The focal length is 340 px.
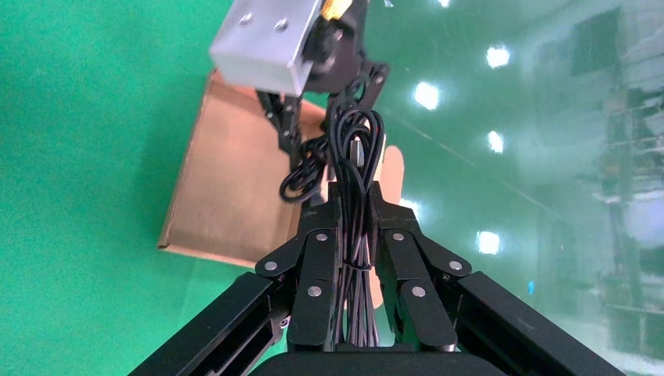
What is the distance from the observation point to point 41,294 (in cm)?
33.6

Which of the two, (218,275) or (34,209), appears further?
(218,275)

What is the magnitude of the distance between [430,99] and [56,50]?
0.622 metres

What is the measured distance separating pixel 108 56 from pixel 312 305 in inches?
17.29

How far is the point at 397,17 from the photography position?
27.30 inches

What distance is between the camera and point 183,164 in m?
0.417

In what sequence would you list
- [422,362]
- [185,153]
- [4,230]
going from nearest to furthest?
[422,362], [4,230], [185,153]

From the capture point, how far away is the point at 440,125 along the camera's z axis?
2.428ft

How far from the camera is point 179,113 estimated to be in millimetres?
430

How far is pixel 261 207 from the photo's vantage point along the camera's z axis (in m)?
0.477

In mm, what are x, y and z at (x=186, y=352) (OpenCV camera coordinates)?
(-31, 34, 72)

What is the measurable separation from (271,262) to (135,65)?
1.348ft

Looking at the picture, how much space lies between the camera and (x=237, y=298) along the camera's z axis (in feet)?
0.291

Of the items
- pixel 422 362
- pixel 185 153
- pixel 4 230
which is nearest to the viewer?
pixel 422 362

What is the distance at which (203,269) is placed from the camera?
0.427m

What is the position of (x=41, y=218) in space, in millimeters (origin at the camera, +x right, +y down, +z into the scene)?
(-296, 27, 341)

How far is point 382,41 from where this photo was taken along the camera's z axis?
66.1cm

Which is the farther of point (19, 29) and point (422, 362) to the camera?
point (19, 29)

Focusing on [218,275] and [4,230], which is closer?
[4,230]

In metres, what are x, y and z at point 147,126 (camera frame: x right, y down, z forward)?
(-0.224, -0.078, 0.407)

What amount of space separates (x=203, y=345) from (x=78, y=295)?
1.228ft

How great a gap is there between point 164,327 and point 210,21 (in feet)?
1.312

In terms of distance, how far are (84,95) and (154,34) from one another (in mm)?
115
